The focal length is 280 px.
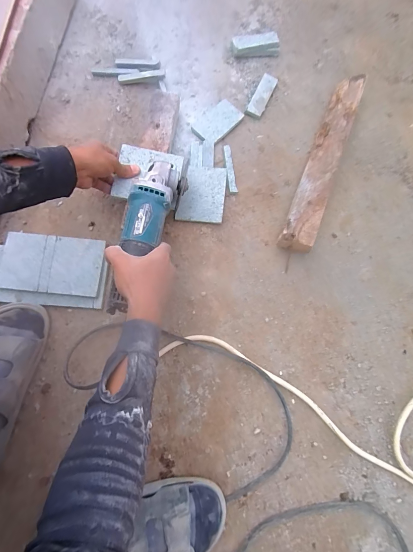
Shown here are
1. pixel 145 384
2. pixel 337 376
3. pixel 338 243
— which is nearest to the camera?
pixel 145 384

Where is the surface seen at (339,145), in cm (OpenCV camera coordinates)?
(25.0, -24.5, 53.4)

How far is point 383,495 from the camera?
0.442 metres

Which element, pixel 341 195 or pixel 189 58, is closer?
pixel 341 195

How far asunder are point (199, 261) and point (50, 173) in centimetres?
26.4

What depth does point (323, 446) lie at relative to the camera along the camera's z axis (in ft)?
1.493

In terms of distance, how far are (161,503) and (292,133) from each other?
686 millimetres

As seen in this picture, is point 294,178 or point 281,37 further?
point 281,37

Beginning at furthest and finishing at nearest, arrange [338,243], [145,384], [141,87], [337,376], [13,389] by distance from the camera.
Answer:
[141,87] → [338,243] → [337,376] → [13,389] → [145,384]

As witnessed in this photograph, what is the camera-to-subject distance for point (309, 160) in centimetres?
55.0

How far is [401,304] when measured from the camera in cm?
51.0

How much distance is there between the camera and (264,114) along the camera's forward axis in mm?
596

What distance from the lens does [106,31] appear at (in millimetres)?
643

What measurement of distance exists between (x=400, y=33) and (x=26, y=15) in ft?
2.611

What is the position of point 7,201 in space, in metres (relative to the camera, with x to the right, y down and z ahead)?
(-0.247, -0.093, 0.354)

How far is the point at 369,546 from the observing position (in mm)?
426

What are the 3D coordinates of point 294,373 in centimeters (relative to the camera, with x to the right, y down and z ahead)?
(14.9, 16.4, 48.0)

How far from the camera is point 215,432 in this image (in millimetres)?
458

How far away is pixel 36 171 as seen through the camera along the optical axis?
0.361 meters

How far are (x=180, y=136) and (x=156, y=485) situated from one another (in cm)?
61.5

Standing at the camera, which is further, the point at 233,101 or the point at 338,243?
the point at 233,101

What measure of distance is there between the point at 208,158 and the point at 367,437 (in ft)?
1.826

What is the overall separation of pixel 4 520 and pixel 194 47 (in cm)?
94.6
